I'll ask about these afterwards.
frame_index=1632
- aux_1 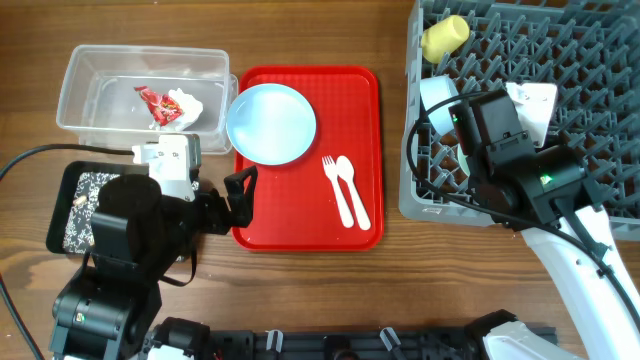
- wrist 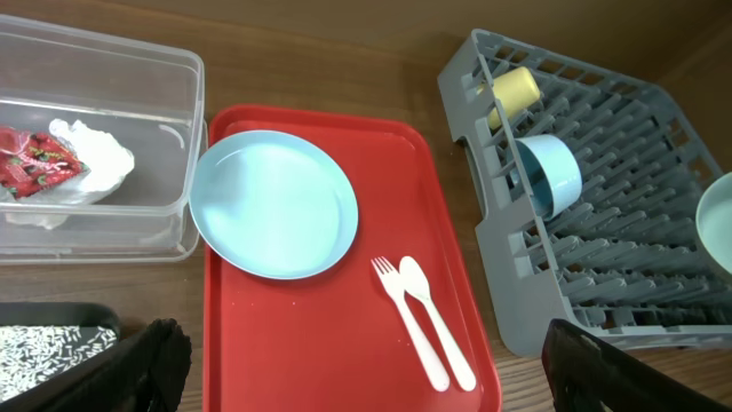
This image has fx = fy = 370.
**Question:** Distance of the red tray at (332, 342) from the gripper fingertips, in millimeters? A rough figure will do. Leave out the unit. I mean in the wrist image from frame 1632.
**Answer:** 301

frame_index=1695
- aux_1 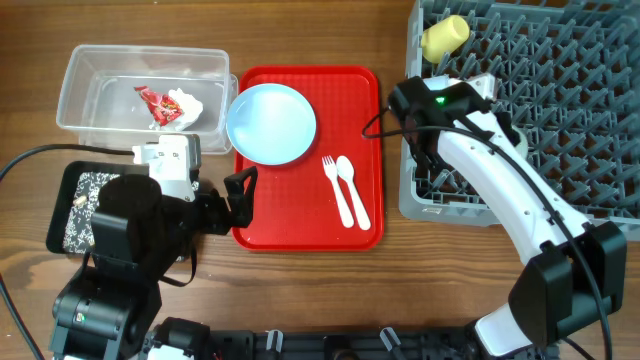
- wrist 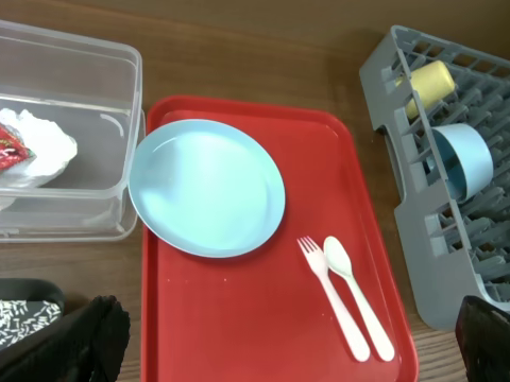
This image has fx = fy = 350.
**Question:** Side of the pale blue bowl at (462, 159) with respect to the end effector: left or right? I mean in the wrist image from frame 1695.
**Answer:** right

